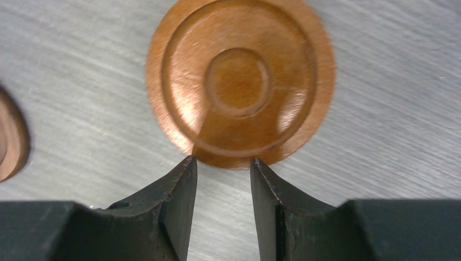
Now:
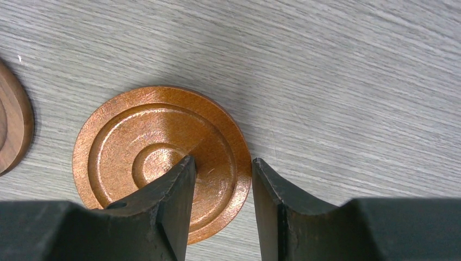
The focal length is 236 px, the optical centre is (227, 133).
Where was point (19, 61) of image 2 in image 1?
out of view
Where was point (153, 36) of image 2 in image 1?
out of view
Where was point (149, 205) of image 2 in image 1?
on the gripper
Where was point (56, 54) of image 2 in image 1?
out of view
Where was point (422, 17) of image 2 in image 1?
out of view
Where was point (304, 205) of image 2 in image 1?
on the gripper
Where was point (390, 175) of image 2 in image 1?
[317, 154]
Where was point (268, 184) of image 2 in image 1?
on the gripper
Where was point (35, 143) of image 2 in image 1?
out of view
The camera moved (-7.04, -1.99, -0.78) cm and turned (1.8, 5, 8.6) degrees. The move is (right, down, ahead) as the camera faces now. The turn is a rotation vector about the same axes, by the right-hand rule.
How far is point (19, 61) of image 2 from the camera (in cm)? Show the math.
In image 1: out of view, so can't triangulate
Depth by eye ~ 13.0 cm
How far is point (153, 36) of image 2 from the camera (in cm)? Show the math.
In image 1: out of view, so can't triangulate
Depth by eye ~ 13.2 cm
